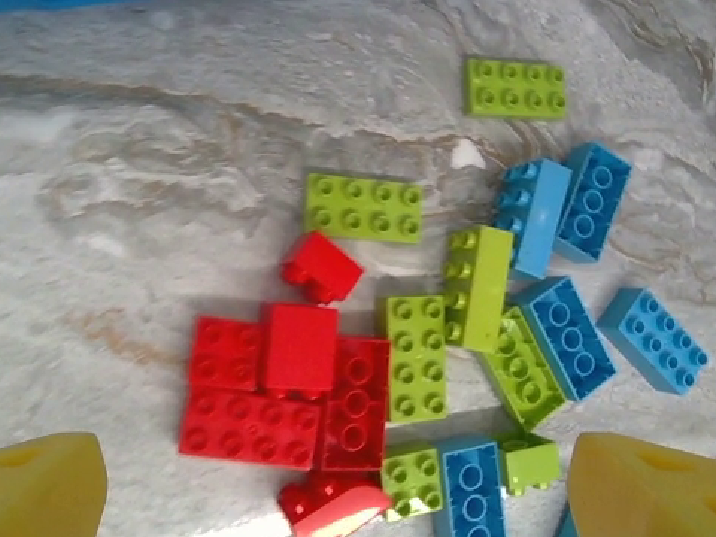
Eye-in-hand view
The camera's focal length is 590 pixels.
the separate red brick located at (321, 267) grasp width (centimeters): 3
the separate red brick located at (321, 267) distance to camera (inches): 11
